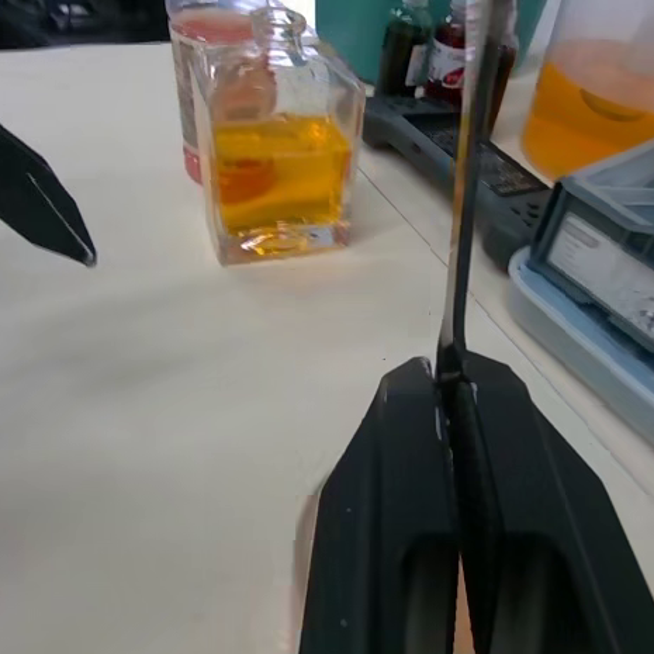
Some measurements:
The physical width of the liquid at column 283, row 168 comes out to 0.08 metres.
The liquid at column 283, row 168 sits 0.32 metres from the camera.
